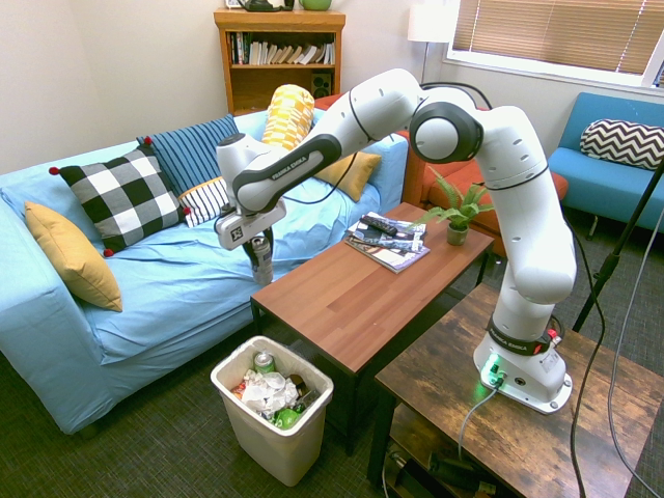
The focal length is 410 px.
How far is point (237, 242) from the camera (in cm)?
103.1
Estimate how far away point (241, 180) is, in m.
0.86
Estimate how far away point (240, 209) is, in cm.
99.8
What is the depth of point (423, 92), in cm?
73.9
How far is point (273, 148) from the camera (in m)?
0.94
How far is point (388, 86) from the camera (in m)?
0.73
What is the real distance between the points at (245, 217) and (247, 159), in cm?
15.5
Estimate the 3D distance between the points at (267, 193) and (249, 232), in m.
0.23
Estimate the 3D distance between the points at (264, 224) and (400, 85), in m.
0.51
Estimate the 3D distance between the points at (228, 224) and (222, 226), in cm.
1.6
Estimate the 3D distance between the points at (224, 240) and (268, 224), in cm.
13.0
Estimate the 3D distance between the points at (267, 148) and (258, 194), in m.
0.14
